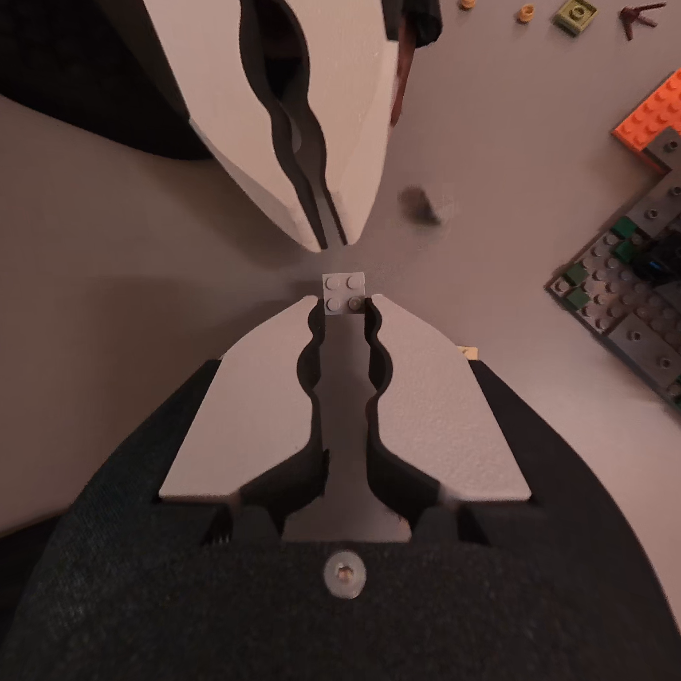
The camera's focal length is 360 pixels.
Of the spot at pixel column 409, row 260 and the spot at pixel column 442, row 394, nearest the camera position is the spot at pixel column 442, row 394.
The segment joining the spot at pixel column 409, row 260 and the spot at pixel column 75, row 560 has a length of 0.16 m.
Looking at the spot at pixel column 75, row 560 and the spot at pixel column 464, row 87, the one further back is the spot at pixel column 464, row 87.
The spot at pixel column 511, row 33 has a depth from the camera of 0.18 m.
The camera's distance to the spot at pixel column 249, row 320 comes out to 0.18 m.
The camera is separated from the spot at pixel column 310, row 45 by 0.09 m.
